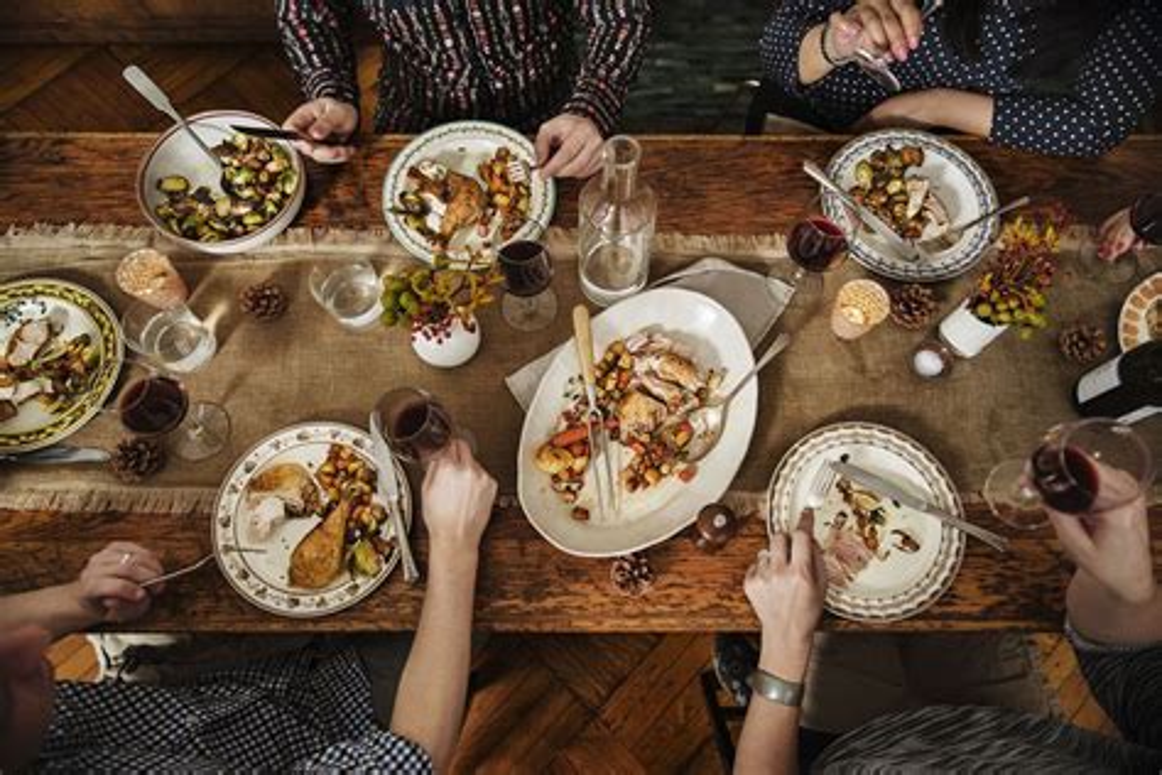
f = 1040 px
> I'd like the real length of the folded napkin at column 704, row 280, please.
approx. 0.4 metres
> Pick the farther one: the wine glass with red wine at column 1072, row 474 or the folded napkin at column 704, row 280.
the folded napkin
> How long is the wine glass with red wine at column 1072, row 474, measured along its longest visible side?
approx. 0.2 metres
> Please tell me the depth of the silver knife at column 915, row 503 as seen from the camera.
approx. 1.3 metres
